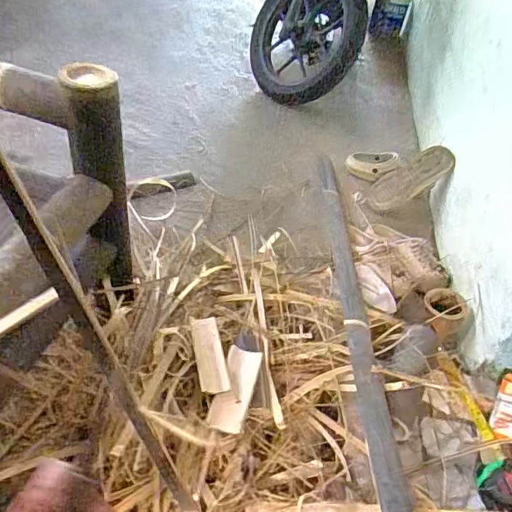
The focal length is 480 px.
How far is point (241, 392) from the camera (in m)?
0.771
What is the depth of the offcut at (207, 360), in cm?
79.9
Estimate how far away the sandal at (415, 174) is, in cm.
136.2
